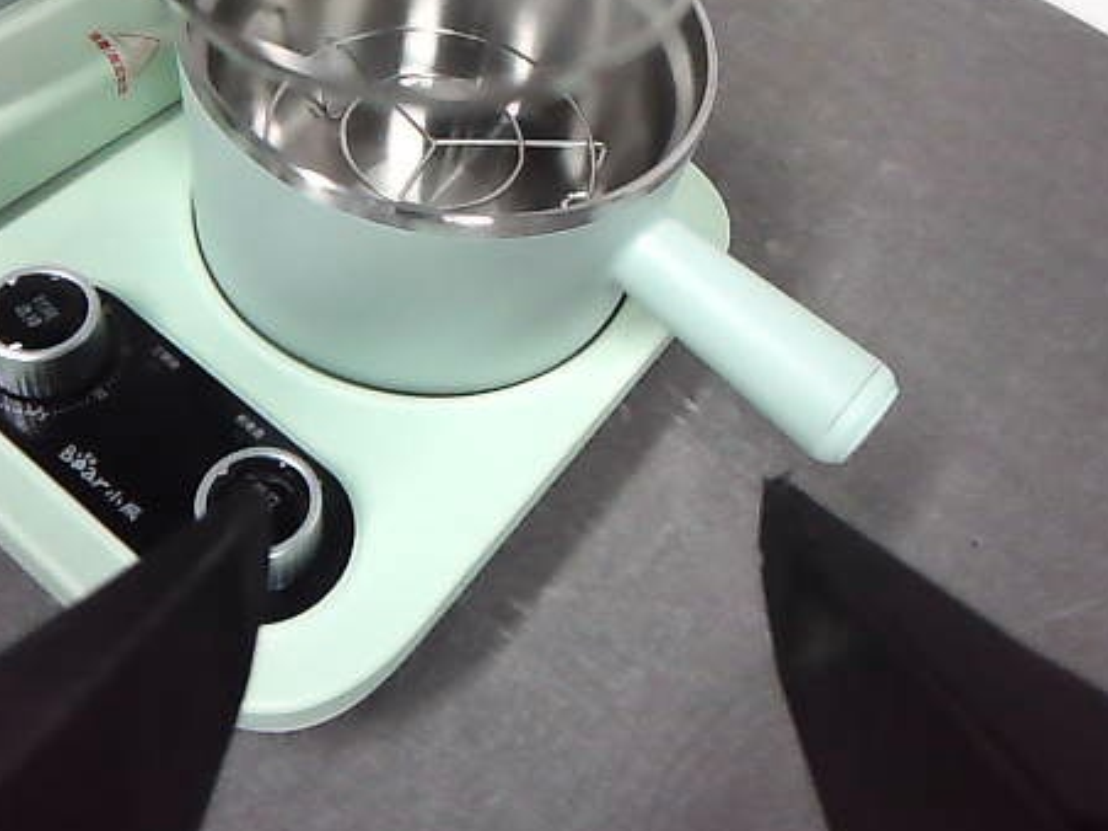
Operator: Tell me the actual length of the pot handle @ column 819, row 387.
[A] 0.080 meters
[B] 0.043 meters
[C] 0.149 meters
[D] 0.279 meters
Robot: A
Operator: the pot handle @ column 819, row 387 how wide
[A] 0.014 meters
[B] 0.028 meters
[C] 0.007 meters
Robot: B
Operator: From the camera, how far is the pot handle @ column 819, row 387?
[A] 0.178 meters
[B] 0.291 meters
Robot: B
